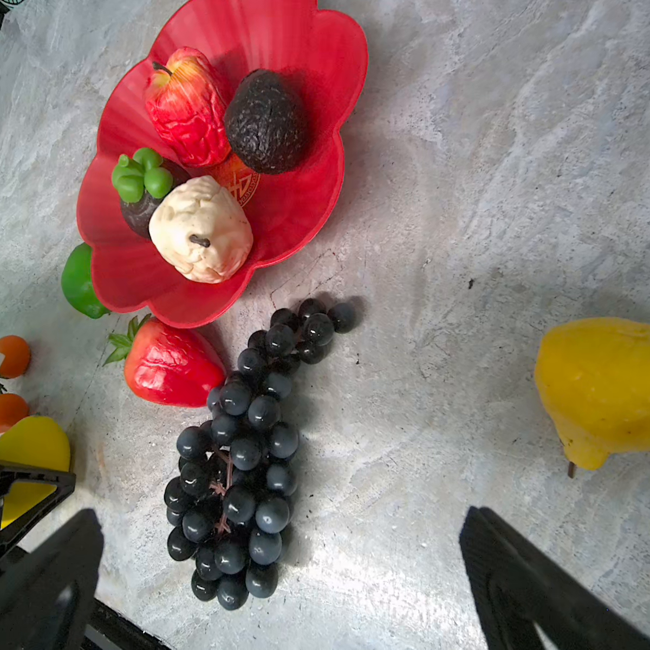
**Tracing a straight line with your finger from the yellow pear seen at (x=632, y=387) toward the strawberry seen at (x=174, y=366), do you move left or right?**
left

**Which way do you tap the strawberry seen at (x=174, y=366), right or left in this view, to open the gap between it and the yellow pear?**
left

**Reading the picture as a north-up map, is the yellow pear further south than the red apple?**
yes

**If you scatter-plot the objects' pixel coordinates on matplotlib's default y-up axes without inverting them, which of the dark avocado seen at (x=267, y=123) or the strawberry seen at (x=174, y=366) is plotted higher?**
the strawberry

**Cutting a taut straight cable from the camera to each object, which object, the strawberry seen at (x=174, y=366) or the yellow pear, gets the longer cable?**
the strawberry

